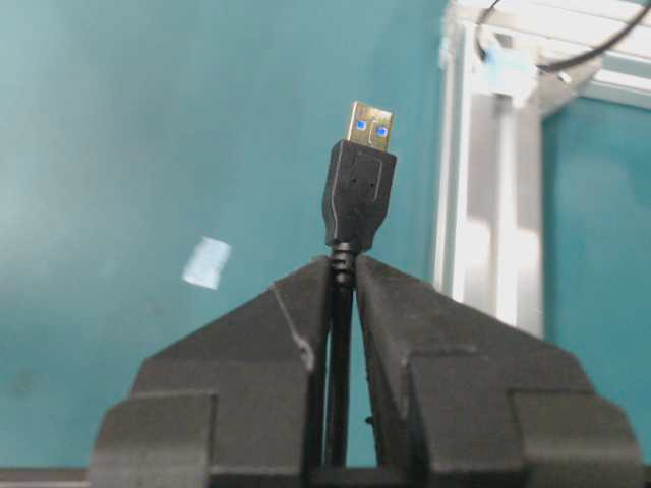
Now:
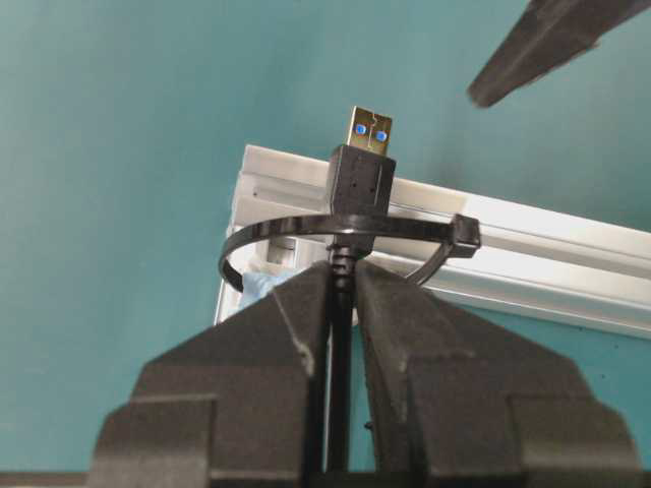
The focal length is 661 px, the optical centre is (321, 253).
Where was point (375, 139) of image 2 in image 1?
moved
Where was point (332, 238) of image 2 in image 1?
moved
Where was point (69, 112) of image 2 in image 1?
out of view
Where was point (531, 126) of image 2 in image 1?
out of view
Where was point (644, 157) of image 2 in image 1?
out of view
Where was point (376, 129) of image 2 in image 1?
moved
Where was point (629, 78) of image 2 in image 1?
out of view
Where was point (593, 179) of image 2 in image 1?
out of view
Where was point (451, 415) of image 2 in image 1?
on the gripper
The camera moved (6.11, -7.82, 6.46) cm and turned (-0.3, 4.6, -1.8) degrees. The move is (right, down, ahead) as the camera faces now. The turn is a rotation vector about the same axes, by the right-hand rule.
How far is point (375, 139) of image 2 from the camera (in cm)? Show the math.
In image 1: it moved, so can't triangulate
Depth: about 15.6 cm
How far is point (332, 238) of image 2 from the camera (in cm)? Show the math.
In image 1: it moved, so can't triangulate
Depth: about 14.6 cm
